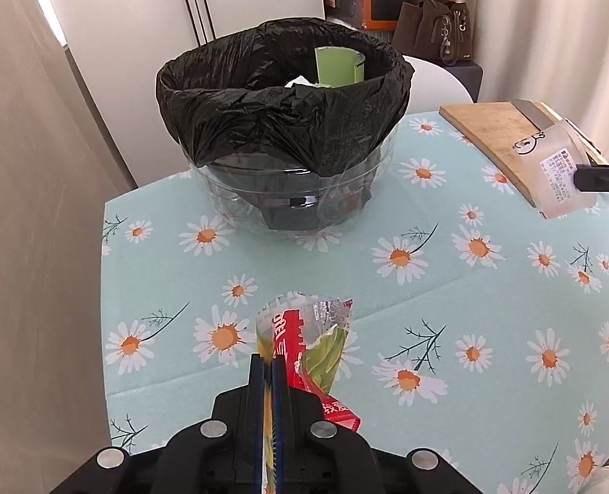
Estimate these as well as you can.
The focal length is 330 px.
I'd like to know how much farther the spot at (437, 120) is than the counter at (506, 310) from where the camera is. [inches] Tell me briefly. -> Looks like 9 in.
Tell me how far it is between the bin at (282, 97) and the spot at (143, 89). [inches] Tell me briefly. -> Straight line: 48 in.
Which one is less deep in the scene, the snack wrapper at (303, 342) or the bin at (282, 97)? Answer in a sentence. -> It's the snack wrapper.
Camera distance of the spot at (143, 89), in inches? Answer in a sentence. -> Its depth is about 43 in.
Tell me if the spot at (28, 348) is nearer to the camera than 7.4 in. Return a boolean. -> False
